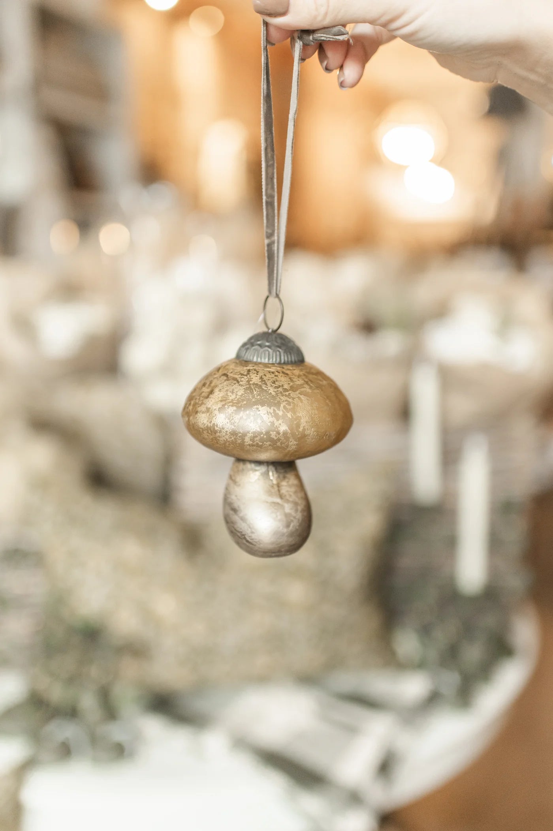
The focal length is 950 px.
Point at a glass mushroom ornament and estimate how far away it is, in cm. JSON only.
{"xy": [267, 438], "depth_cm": 41.1}
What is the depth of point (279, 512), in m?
0.431
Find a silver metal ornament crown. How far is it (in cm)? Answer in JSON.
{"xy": [270, 349], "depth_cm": 43.0}
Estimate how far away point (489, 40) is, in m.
0.438
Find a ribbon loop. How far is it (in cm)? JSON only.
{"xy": [269, 147], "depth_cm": 41.5}
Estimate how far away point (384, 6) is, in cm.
41.7
